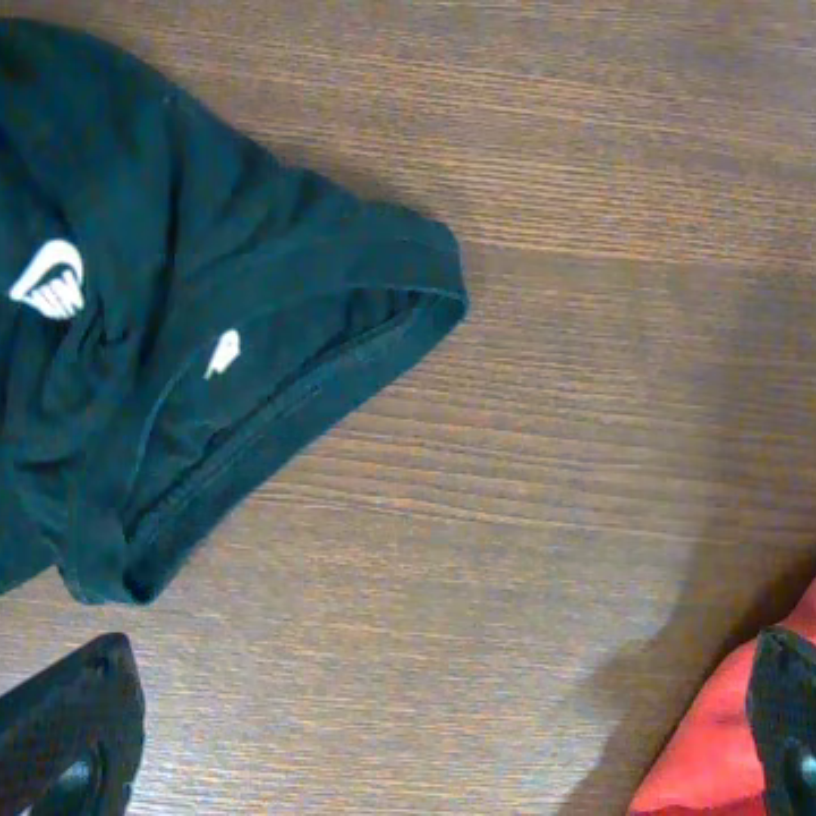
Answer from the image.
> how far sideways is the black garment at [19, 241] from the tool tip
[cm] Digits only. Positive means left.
14.3
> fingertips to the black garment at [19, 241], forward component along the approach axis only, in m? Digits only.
0.171
